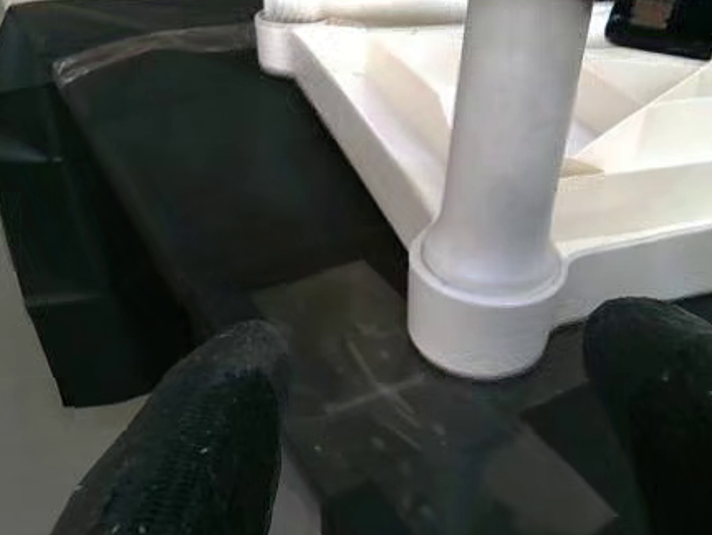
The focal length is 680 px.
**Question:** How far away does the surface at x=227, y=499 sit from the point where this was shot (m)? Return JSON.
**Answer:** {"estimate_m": 0.072}

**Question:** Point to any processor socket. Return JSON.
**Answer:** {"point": null}

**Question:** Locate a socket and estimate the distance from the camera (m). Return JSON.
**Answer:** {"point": [484, 313], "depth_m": 0.217}

